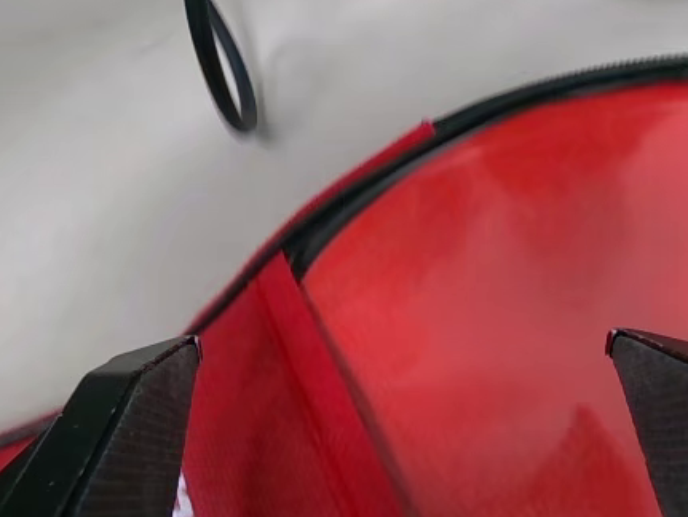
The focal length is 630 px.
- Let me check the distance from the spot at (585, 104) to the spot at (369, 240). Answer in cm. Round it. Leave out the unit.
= 6
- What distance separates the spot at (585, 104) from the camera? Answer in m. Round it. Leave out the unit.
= 0.16
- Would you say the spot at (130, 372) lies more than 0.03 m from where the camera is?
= yep
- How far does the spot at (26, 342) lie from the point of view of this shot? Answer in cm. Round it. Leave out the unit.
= 19
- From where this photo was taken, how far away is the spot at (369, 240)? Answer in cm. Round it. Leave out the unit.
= 15
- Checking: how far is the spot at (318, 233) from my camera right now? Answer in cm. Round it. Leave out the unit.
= 16
